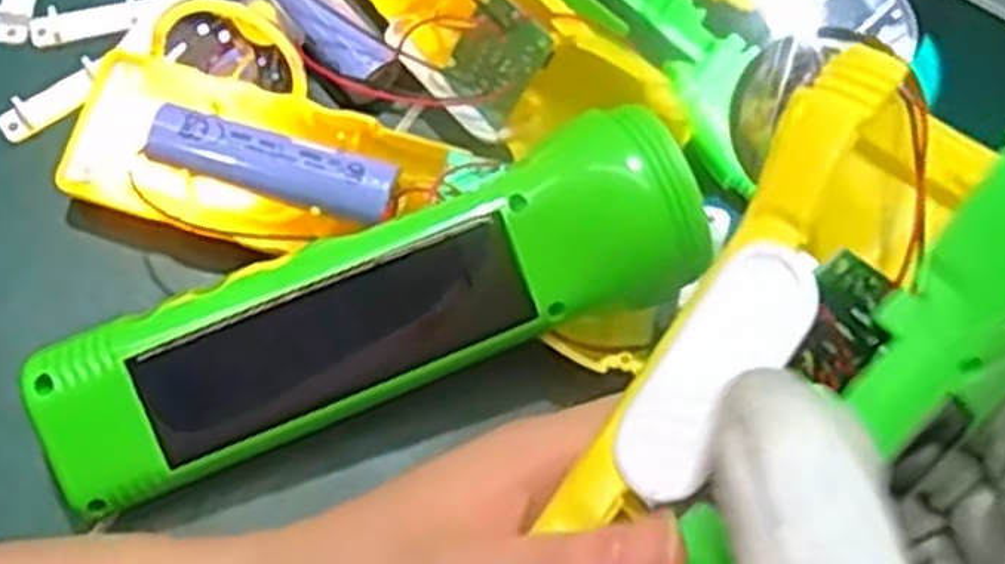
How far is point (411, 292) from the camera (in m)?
0.26
